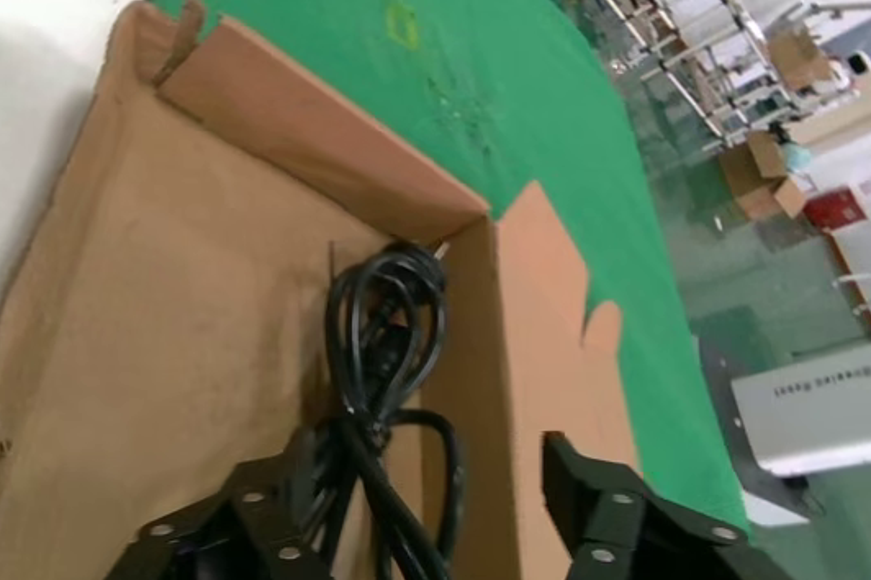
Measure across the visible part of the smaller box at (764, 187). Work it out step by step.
Real size ≈ 59.6 cm
Edge pixels: (742, 144), (778, 214)
Size in pixels = √((778 - 742)² + (214 - 144)²) = 79 px
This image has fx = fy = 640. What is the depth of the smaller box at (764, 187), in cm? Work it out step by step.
Distance from the camera = focal length × real size / size in pixels = 640 × 59.6 / 79 = 482.8 cm
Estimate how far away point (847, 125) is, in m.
5.478
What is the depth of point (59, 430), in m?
0.197
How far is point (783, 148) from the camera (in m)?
4.790
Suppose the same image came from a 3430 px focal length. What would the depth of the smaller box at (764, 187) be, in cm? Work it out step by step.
Distance from the camera = focal length × real size / size in pixels = 3430 × 59.6 / 79 = 2587.7 cm
